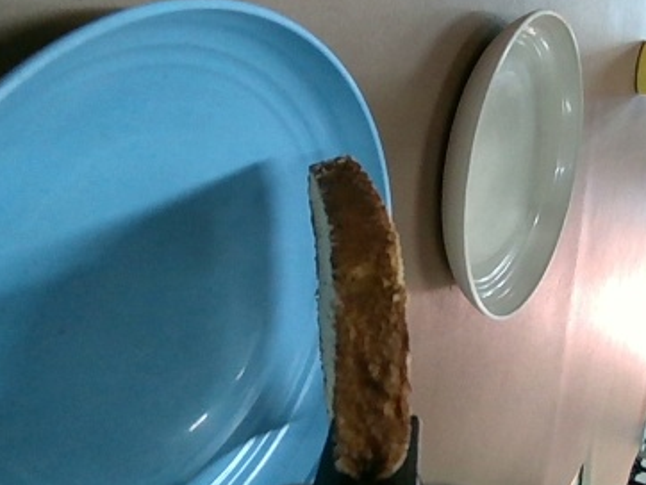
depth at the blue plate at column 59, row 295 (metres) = 0.203
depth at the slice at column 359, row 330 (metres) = 0.134
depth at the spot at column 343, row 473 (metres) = 0.136
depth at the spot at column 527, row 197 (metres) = 0.501
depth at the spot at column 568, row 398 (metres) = 0.771
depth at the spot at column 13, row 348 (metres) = 0.195
